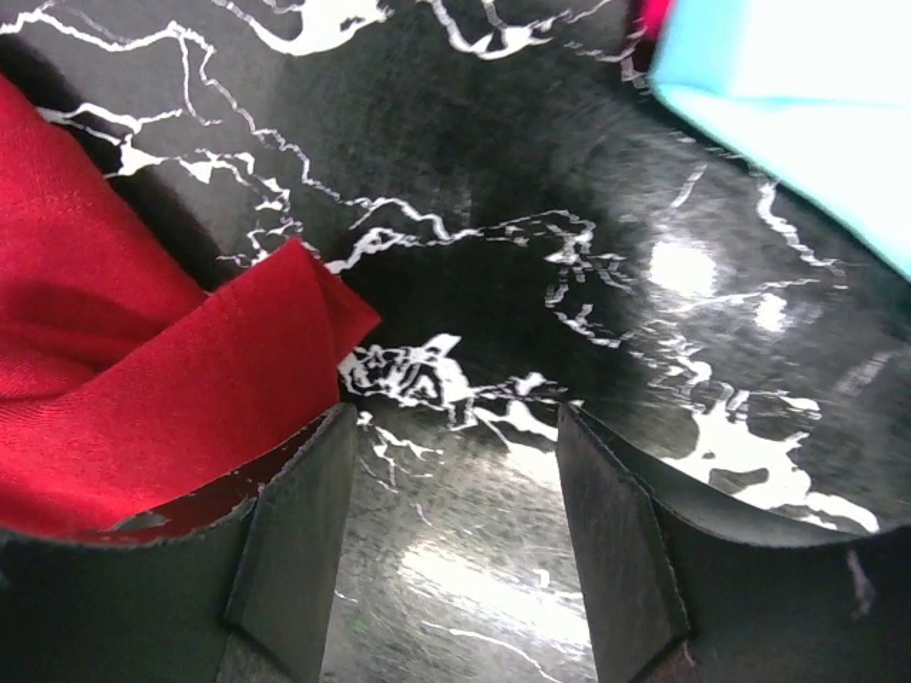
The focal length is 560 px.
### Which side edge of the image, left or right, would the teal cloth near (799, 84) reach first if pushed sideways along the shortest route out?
Right.

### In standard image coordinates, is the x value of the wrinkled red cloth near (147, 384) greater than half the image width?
No.

